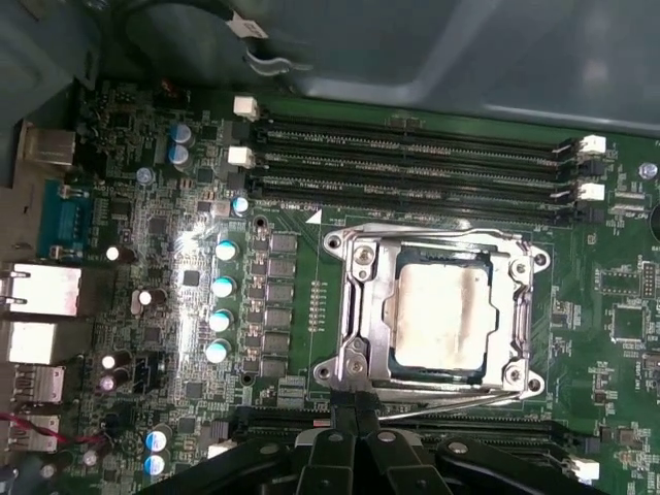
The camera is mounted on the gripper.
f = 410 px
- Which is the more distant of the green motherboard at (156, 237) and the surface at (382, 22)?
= green motherboard at (156, 237)
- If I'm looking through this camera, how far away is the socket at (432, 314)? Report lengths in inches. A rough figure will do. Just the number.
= 7
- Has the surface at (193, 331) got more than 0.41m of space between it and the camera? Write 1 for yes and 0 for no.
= 0
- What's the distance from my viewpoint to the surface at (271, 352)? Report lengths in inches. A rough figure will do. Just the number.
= 7
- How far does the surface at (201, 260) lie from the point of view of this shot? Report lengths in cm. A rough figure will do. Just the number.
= 17
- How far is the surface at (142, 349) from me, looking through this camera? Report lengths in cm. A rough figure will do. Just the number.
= 17
